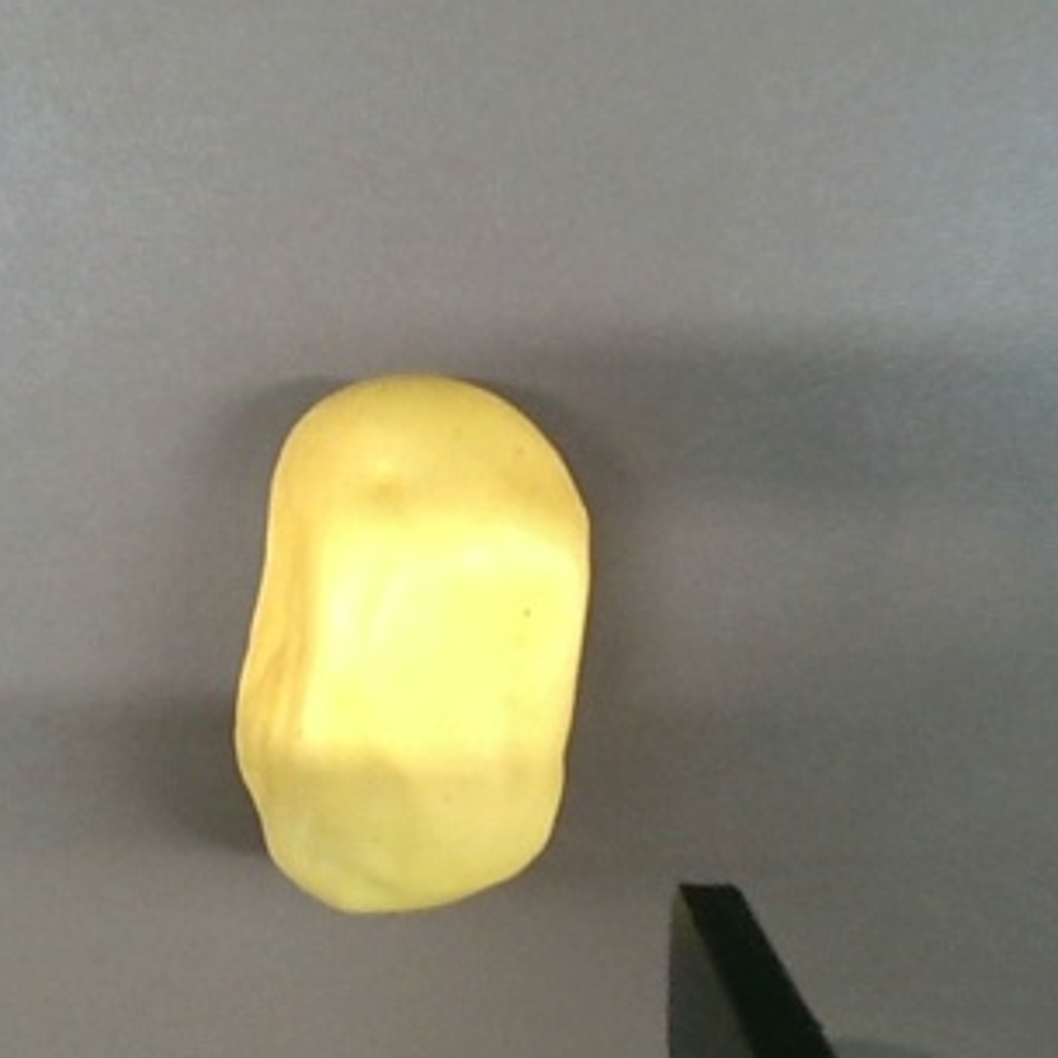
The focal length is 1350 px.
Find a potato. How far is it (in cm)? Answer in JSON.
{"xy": [424, 591], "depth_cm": 20.6}
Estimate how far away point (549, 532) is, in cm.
21.1
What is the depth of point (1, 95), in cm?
24.4
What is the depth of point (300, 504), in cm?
21.7
